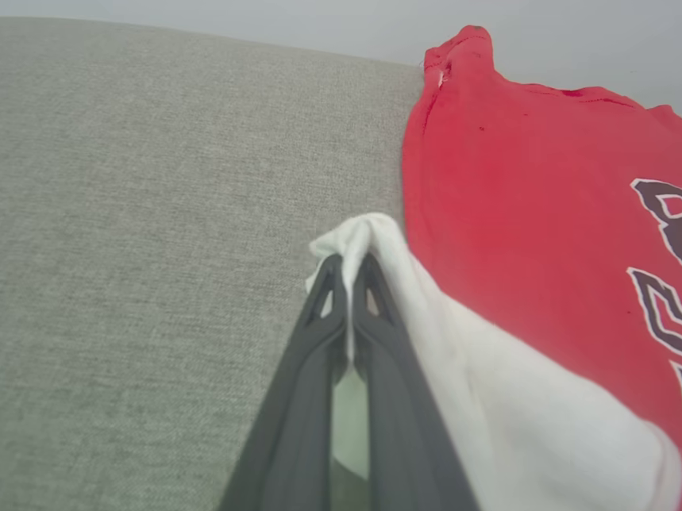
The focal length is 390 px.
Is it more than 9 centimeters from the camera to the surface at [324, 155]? yes
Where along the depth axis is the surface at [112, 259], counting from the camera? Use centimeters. 15.1 centimeters
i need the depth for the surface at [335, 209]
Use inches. 7.1 inches
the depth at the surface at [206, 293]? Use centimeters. 14.5 centimeters
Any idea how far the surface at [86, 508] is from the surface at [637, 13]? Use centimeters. 67.0 centimeters
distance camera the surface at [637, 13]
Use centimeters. 44.2 centimeters
